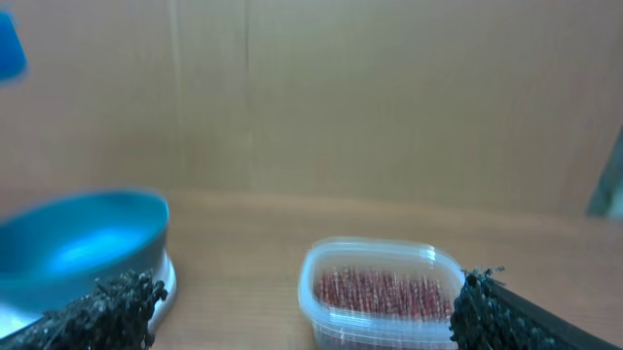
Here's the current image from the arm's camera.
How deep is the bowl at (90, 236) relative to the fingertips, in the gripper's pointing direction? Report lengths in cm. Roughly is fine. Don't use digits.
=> twenty-four centimetres
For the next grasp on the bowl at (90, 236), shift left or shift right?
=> left
